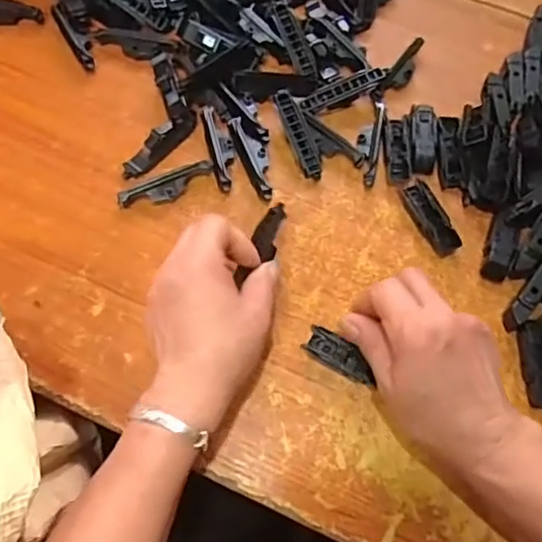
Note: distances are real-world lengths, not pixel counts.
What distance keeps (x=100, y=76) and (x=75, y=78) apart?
0.89 inches

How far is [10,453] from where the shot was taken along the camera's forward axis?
27.5 centimetres

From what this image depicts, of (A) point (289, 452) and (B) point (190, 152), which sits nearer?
(A) point (289, 452)

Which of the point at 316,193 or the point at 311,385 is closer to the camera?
the point at 311,385

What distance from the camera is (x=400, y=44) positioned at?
0.535 m

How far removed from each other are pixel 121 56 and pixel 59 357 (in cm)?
28.0

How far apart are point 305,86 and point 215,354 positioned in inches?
10.67

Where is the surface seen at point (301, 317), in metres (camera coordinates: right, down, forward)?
(0.024, 0.035, 0.437)

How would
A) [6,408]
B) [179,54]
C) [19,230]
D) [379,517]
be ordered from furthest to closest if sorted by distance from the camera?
1. [179,54]
2. [19,230]
3. [379,517]
4. [6,408]

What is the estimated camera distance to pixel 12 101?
0.497 meters

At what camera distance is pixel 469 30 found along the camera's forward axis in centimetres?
55.1

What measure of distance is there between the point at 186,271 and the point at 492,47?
38.5 cm

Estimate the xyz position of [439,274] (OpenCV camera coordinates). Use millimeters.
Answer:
(133, 3, 454)

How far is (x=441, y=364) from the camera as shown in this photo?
13.46 inches

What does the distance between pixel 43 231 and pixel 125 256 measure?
69 mm

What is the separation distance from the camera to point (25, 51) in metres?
0.519

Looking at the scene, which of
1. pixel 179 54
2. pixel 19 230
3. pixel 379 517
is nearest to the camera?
pixel 379 517

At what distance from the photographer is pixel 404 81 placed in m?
0.515

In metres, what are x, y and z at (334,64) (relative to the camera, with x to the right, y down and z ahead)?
(0.058, -0.189, 0.526)

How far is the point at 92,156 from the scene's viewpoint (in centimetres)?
48.1

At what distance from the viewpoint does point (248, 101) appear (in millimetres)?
498

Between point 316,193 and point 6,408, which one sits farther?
point 316,193

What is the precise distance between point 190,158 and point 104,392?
0.678 feet
